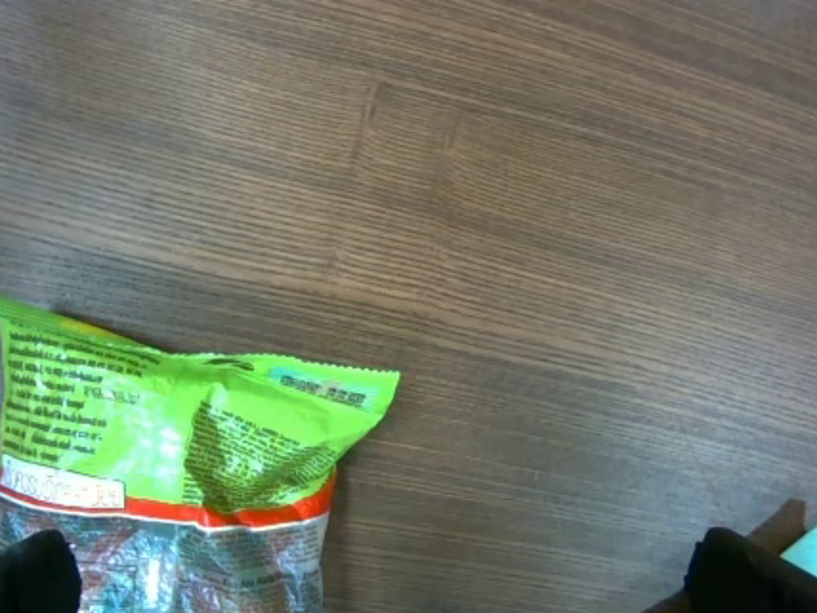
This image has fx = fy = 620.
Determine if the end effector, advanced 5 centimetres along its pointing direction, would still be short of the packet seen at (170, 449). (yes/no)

Yes

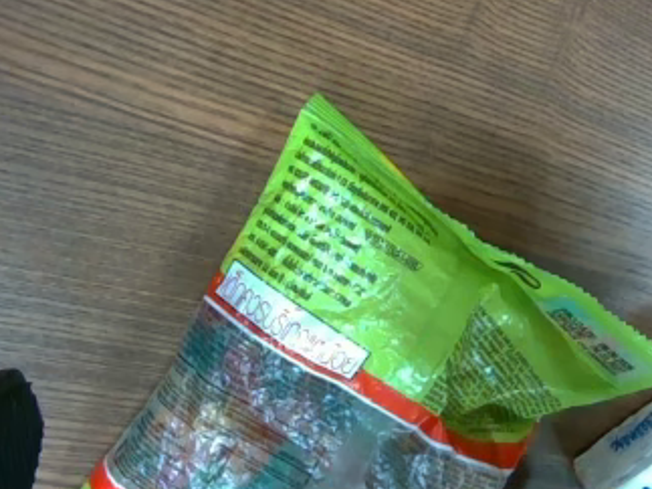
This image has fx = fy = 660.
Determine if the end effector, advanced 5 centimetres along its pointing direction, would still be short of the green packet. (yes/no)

Yes

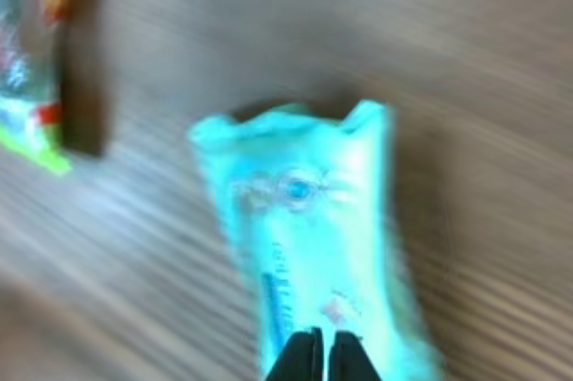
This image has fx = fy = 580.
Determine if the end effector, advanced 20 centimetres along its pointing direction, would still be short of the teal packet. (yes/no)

No

